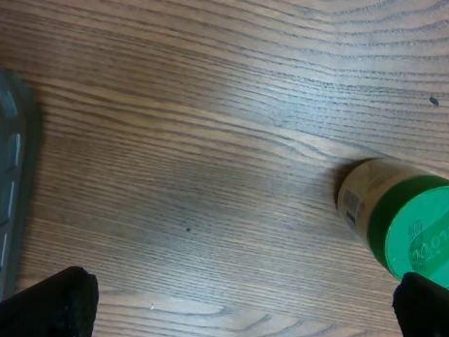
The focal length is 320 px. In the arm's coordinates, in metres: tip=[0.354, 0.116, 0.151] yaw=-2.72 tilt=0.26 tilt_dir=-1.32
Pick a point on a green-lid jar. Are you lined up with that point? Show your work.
Green-lid jar: pixel (421, 219)
Where the gripper would land: (233, 177)
Offset right in the image ≈ 0.105 m
Offset up in the image ≈ -0.006 m
Image right, in the arm's axes = (cos(yaw), sin(yaw)) = (cos(-2.72), sin(-2.72)) = (-0.912, -0.409)
Image up, in the arm's axes = (-sin(yaw), cos(yaw)) = (0.409, -0.912)
Move = offset right × image right + offset up × image up = 0.105 × (-0.912, -0.409) + (-0.006) × (0.409, -0.912) = (-0.098, -0.037) m
New position = tip + move = (0.354, 0.116) + (-0.098, -0.037) = (0.256, 0.079) m
Length of the move = √((-0.098)² + (-0.037)²) = 0.105 m
Lined up (within 0.02 m)? 0.105 ≥ 0.02, so no
